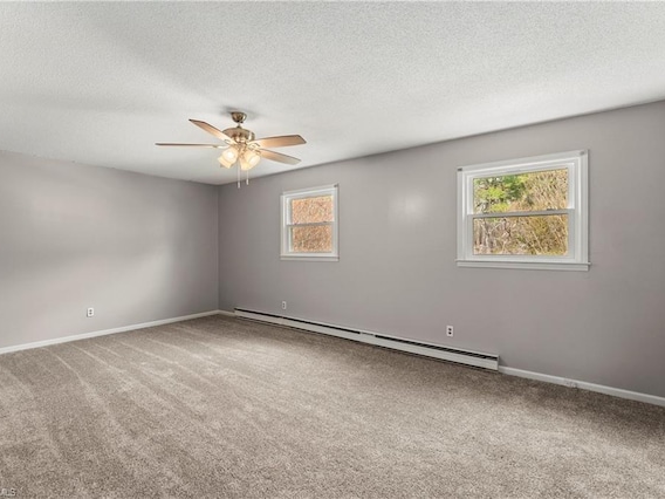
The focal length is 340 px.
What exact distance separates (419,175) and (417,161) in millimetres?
173

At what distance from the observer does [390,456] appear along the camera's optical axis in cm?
206

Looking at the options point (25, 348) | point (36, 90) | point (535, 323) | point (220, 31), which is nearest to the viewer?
point (220, 31)

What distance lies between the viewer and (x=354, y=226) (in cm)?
469

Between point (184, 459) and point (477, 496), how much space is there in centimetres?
165

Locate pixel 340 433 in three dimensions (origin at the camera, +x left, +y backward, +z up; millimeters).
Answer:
(-54, -2316, -1247)

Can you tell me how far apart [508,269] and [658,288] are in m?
1.12

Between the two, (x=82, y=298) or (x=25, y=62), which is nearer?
(x=25, y=62)

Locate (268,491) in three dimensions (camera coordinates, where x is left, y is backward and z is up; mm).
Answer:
(327, -1778, -1249)

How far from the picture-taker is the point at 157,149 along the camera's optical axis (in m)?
4.19

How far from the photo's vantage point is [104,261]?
16.9ft

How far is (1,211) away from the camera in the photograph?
4254mm

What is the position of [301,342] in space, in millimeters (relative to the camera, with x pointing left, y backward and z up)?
(409, -4586, -1243)

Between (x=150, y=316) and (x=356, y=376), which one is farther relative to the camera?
(x=150, y=316)

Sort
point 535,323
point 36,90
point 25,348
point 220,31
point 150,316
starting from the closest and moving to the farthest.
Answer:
point 220,31 < point 36,90 < point 535,323 < point 25,348 < point 150,316

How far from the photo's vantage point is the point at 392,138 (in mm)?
3787

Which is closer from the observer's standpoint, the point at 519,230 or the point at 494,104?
the point at 494,104

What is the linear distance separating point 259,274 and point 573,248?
450 centimetres

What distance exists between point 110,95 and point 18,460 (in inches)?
99.3

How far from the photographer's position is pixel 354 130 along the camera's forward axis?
11.6 ft

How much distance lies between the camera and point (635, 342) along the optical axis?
2791 millimetres

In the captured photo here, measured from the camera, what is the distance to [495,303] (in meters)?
3.51

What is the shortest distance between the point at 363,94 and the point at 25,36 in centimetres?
208
